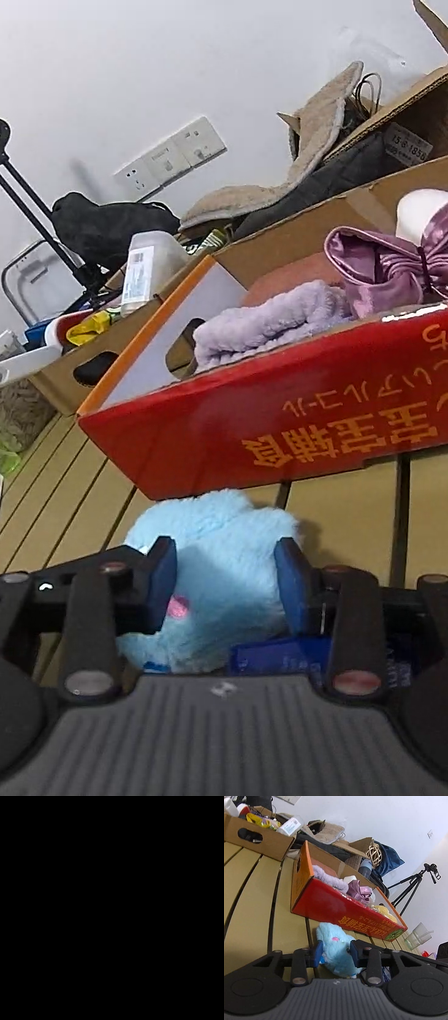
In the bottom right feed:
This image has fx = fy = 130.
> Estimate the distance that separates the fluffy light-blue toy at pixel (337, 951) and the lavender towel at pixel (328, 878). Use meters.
Approximately 0.167 metres.
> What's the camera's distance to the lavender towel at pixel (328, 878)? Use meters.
Approximately 0.268 metres.
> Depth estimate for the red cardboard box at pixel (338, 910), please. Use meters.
0.209 metres.
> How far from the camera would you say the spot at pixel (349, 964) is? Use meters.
It's 0.143 metres away.
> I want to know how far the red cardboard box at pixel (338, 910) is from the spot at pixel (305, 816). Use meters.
Roughly 0.798 metres.
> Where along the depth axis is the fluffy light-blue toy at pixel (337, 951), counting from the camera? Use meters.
0.146 metres.
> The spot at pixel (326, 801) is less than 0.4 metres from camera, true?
no
